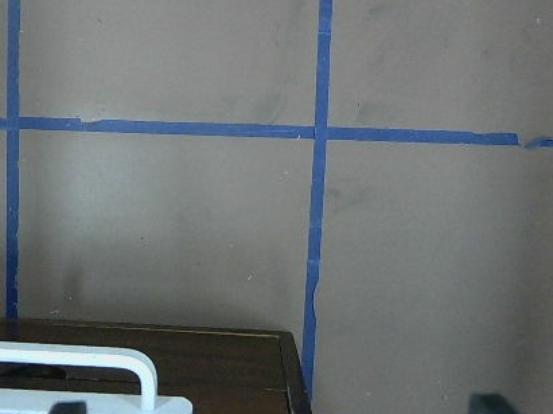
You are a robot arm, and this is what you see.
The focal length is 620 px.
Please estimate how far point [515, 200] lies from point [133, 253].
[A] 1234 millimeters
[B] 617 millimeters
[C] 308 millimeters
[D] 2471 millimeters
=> [C]
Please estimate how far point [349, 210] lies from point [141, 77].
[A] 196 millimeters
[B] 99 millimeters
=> [A]
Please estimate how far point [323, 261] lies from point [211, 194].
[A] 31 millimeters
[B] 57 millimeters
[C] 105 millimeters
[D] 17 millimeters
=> [C]
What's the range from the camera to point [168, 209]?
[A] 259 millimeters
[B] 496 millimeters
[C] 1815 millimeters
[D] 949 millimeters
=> [B]
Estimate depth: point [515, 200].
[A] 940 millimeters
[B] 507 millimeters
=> [B]
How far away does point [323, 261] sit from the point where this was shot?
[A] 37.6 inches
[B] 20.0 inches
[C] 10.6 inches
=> [B]
